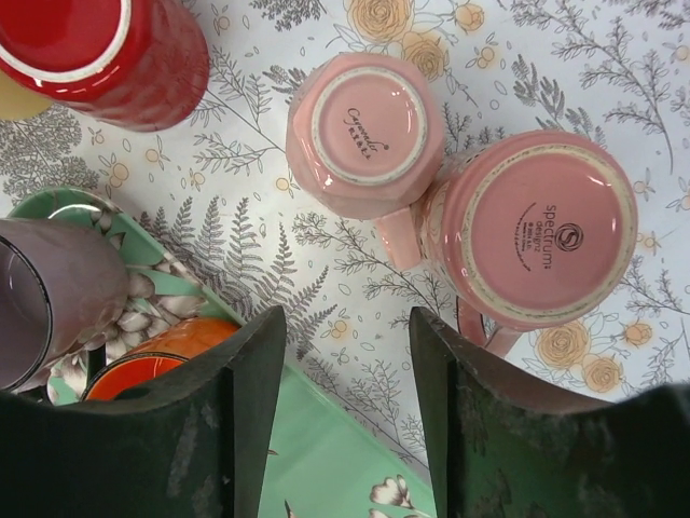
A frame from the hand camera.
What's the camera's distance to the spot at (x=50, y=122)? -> 27.3 centimetres
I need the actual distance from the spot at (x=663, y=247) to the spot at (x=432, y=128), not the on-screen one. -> 22.8 centimetres
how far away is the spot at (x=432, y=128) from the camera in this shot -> 17.7 centimetres
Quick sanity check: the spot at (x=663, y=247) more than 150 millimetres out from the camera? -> Yes
